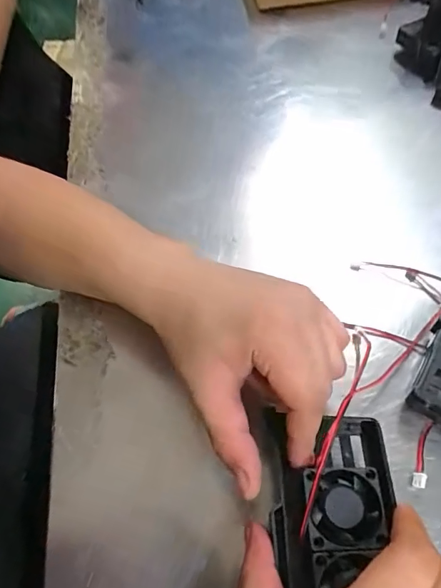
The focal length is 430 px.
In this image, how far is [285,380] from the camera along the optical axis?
211 mm

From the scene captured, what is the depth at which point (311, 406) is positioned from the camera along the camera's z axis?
0.21 m

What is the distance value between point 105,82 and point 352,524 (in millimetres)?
538

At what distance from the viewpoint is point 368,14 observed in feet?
1.93

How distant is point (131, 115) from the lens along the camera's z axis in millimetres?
494

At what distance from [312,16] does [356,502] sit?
0.61 m

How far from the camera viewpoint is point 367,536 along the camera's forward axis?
0.20 metres

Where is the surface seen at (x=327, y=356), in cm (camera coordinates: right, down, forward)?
(5.9, 3.6, 23.3)

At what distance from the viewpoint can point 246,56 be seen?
0.53 metres

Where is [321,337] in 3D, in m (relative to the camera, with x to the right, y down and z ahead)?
(0.054, 0.025, 0.228)

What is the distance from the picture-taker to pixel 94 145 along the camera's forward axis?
466mm

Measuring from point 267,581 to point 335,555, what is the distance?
36mm

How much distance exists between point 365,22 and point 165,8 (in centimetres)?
26.5

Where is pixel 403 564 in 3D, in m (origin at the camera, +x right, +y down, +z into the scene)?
(0.077, 0.115, 0.167)

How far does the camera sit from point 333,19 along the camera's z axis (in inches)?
23.29

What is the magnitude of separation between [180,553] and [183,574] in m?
0.02

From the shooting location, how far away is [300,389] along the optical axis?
210 mm
